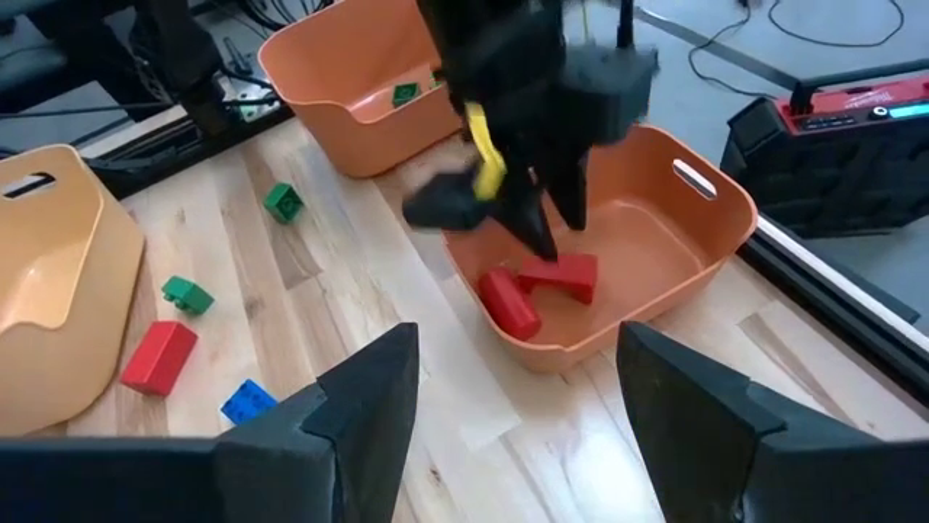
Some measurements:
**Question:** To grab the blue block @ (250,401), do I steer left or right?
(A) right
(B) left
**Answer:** B

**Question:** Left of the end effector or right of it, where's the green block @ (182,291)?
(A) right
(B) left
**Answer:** B

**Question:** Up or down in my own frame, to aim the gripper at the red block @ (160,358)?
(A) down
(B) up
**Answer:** A

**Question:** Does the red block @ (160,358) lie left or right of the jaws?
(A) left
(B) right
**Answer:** A

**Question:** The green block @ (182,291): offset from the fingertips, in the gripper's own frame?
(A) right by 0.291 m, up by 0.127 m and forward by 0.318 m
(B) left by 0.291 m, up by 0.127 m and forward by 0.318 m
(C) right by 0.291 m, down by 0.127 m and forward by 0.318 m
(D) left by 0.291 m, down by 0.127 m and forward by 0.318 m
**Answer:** D

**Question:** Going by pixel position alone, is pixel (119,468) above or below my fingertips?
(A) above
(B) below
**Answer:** B

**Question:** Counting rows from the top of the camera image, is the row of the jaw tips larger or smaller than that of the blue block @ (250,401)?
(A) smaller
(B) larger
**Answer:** A

